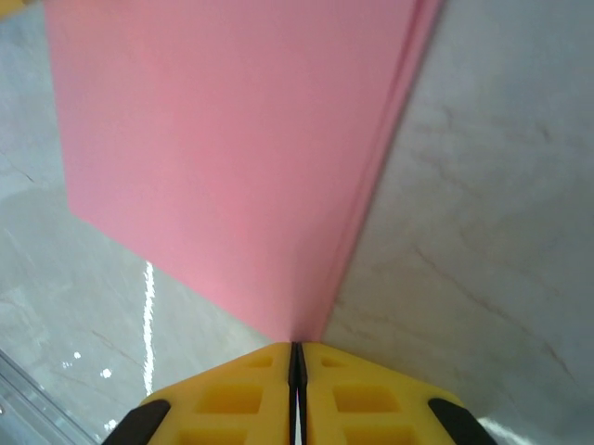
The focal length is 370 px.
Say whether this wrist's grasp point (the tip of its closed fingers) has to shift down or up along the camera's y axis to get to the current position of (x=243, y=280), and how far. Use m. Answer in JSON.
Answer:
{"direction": "up", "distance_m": 0.021}

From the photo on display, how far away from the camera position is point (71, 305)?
0.153 meters

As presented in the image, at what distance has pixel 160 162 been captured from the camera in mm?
92

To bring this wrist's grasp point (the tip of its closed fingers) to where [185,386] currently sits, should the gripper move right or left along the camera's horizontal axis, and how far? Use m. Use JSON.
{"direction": "left", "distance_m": 0.021}

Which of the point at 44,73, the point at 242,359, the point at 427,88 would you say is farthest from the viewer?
the point at 44,73

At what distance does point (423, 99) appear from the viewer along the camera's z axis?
0.187ft

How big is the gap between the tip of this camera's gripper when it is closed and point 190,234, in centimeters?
4.3

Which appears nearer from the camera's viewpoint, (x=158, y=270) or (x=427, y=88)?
(x=427, y=88)

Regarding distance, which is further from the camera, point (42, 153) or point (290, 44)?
point (42, 153)

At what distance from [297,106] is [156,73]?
3.7 cm

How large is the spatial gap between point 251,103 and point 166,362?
0.101 m

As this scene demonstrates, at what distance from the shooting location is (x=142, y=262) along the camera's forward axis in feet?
0.374

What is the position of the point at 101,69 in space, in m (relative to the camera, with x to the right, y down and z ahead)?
(-0.048, -0.039, 0.090)

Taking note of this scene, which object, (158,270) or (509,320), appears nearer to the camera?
(509,320)

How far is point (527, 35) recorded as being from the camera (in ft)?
0.157

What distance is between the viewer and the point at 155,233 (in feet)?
0.343

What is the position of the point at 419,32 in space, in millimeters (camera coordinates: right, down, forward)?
(19, -28, 54)

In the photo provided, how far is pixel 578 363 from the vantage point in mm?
61

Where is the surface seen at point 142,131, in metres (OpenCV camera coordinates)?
(-0.038, -0.023, 0.091)

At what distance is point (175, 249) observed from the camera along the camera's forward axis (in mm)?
103

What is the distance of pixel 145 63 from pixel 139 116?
1.3cm

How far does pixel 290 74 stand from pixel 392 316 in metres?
0.052

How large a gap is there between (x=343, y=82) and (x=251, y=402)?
0.061 metres

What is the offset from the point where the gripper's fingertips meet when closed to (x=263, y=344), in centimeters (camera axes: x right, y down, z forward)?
(-1.0, -0.2, 0.7)

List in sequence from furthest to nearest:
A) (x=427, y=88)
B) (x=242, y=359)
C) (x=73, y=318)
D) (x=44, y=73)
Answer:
(x=73, y=318) > (x=44, y=73) > (x=242, y=359) > (x=427, y=88)

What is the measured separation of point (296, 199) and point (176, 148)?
1.32 inches

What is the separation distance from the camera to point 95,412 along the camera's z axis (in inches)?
7.50
